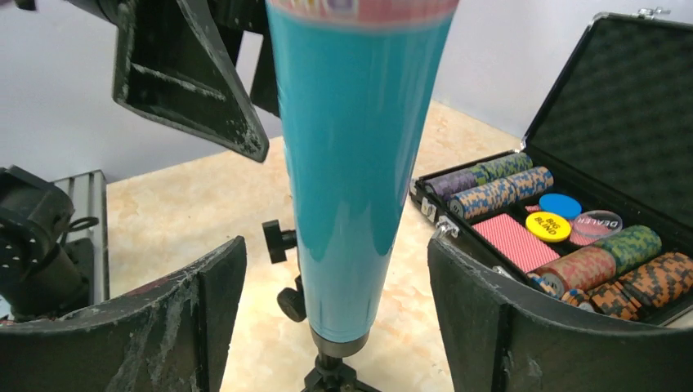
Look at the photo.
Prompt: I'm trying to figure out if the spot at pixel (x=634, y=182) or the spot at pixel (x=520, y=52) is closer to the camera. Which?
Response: The spot at pixel (x=634, y=182).

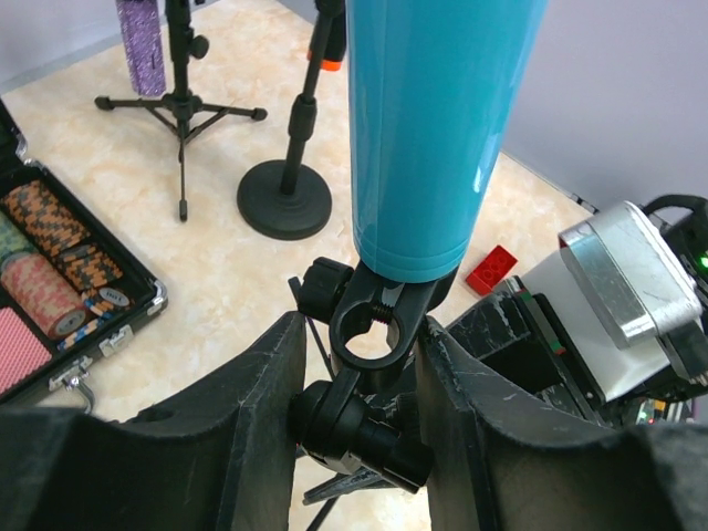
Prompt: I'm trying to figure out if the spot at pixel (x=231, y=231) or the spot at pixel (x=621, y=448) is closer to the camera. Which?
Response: The spot at pixel (x=621, y=448).

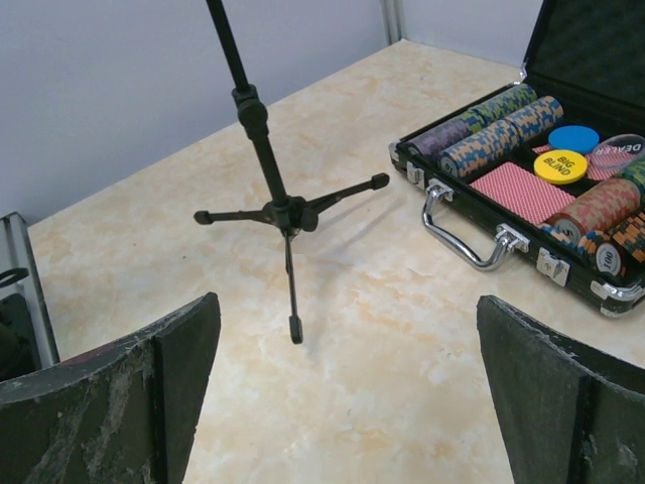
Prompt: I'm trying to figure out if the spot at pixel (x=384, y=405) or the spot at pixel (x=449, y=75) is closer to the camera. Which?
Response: The spot at pixel (x=384, y=405).

